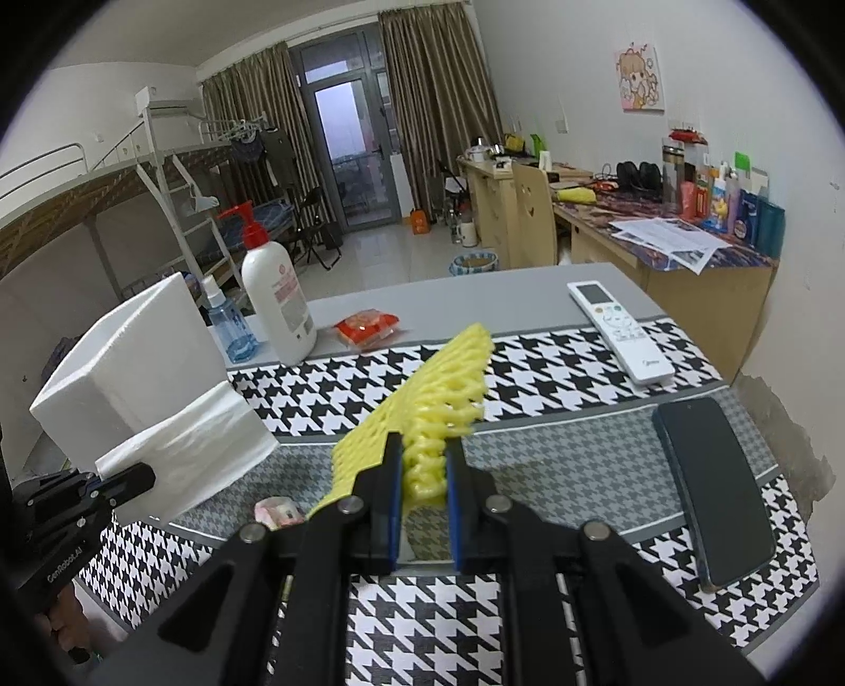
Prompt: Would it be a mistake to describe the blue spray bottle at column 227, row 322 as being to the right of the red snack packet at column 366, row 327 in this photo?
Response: yes

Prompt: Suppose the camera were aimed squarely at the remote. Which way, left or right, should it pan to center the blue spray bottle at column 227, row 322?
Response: left

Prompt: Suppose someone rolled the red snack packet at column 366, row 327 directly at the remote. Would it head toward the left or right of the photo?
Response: right

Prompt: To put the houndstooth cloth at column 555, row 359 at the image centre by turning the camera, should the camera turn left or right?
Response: right

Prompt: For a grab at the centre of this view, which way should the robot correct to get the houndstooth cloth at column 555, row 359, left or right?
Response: right

